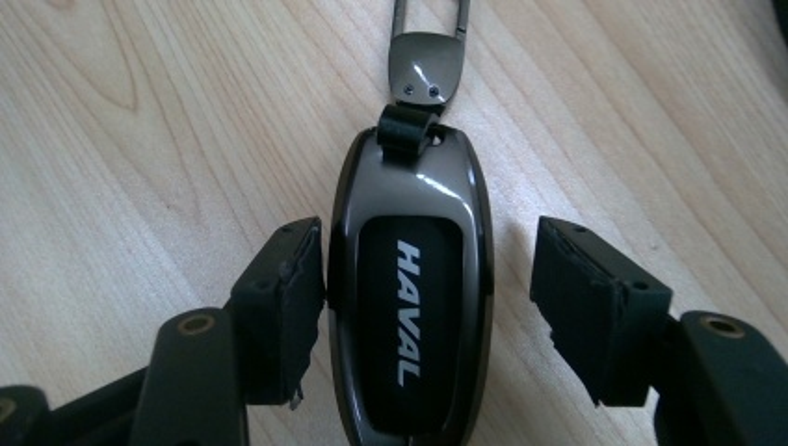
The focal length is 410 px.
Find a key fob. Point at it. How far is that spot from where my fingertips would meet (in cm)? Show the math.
Where the fingertips would meet: at (425, 246), depth ≈ 11.2 cm
Key fob: at (411, 227), depth ≈ 8.2 cm
Ahead = object depth - fingertip depth = 8.2 - 11.2 = -3.0 cm
Right of the fingertips ≈ -0.5 cm
Down from the fingertips ≈ -0.6 cm
Straight-line distance = sqrt(ahead^2 + right^2 + down^2) = sqrt((-3.0)^2 + (-0.5)^2 + (-0.6)^2) = 3.1 cm
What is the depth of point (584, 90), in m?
0.116
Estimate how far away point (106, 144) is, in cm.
12.2
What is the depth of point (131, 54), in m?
0.123
